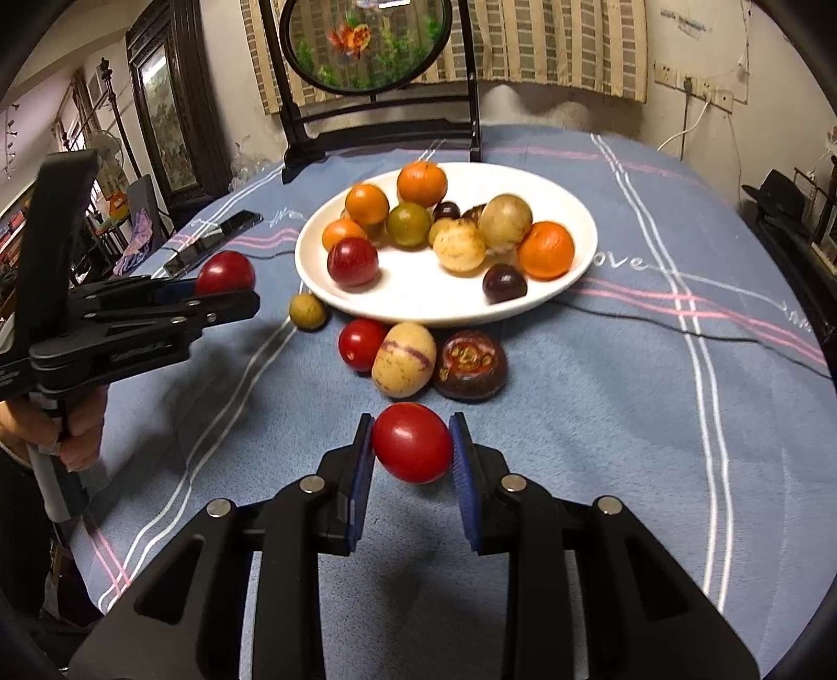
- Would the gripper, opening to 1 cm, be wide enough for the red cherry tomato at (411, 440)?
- No.
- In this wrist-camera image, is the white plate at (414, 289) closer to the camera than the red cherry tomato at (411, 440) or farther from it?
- Farther.
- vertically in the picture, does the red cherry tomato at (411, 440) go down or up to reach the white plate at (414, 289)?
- Up.
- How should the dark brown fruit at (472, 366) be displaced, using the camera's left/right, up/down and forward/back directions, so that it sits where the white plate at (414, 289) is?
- Left: 3.0 cm / up: 5.2 cm / forward: 6.9 cm.
